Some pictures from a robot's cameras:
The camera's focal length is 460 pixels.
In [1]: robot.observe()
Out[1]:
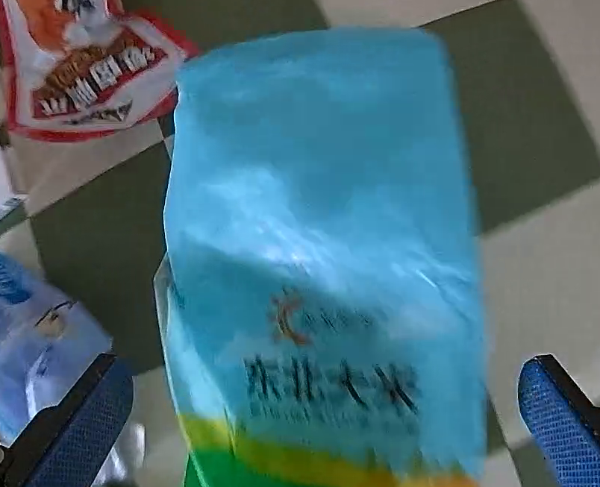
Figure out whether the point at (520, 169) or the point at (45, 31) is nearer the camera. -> point at (520, 169)
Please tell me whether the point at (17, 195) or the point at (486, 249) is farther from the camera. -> point at (17, 195)
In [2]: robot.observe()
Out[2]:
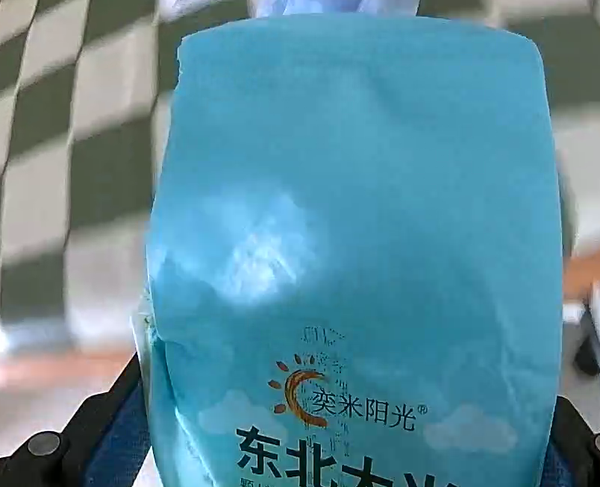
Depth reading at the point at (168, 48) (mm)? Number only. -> 299
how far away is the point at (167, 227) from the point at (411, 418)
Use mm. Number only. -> 62
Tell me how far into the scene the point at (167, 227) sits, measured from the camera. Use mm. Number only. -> 96
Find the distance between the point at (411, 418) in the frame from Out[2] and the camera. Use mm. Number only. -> 79
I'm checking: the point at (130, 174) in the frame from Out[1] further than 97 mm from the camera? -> Yes
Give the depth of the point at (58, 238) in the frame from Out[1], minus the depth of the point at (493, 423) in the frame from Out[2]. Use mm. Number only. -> 88
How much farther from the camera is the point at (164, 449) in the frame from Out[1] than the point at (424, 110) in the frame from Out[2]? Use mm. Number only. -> 70
